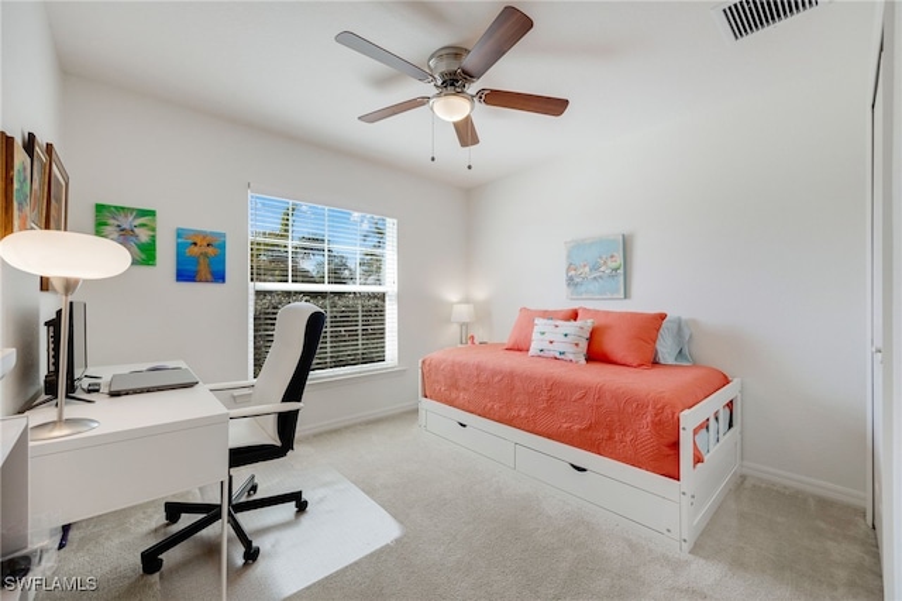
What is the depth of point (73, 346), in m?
1.522
